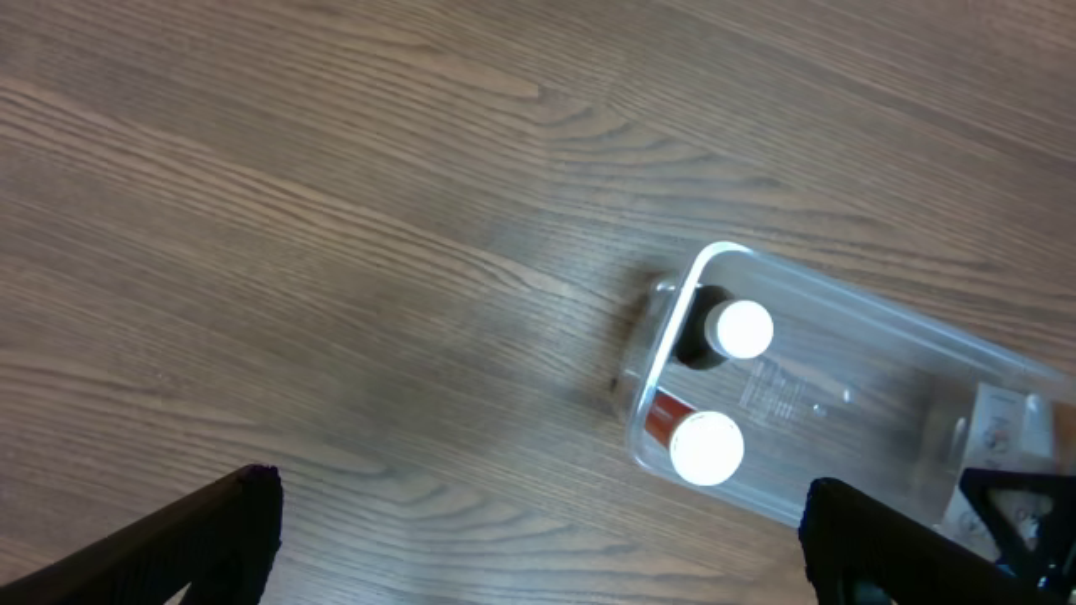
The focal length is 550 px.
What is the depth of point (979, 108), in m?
0.410
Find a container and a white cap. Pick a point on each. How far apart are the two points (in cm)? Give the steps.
Container: pixel (880, 402), depth ≈ 40.3 cm
White cap: pixel (708, 437), depth ≈ 24.7 cm
Difference in the image plane ≈ 17.7 cm
Depth difference = 40.3 - 24.7 = 15.6 cm
Total distance = √(difference in the image plane² + depth difference²) = √(17.7² + 15.6²) = 23.6 cm
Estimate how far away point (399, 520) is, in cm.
37.3
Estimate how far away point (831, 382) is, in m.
0.400
